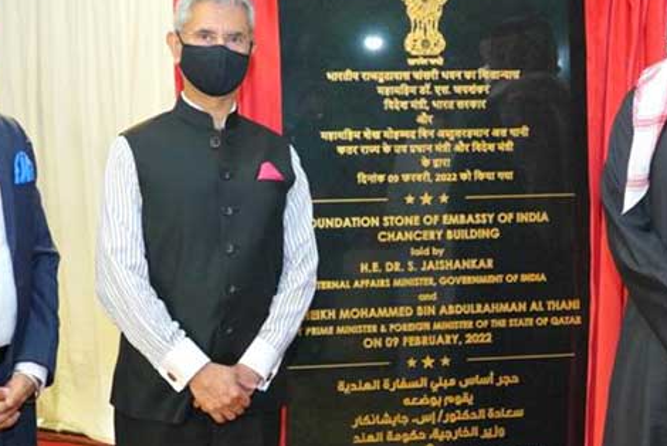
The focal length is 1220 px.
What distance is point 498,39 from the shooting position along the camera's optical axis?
3.54m

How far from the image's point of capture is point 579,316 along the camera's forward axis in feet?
11.9

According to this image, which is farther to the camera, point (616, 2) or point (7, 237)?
point (616, 2)

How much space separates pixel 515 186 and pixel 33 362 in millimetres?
1526

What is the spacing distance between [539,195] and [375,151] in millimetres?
508

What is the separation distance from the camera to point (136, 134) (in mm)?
2843

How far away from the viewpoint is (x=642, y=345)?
2899 mm

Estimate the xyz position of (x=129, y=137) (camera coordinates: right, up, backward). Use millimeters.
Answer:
(-460, 194, -2838)

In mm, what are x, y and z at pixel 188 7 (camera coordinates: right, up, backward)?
(-327, 486, -2826)

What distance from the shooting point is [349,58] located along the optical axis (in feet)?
11.5

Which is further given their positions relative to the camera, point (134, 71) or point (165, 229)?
point (134, 71)

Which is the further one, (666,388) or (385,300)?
(385,300)

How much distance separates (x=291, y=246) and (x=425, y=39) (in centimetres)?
91

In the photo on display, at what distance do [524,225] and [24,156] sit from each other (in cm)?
149

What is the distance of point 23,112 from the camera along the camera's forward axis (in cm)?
680

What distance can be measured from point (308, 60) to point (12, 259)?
1138 mm

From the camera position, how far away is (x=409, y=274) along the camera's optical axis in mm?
3540

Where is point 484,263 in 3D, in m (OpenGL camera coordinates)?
(0.44, -0.12, -3.56)

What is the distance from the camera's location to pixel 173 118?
2859 mm

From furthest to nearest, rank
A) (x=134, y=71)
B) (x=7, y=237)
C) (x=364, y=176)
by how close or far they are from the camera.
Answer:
(x=134, y=71), (x=364, y=176), (x=7, y=237)

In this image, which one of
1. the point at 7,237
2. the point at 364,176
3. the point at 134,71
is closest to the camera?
the point at 7,237

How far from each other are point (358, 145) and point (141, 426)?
3.57ft

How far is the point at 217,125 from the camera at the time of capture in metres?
2.87
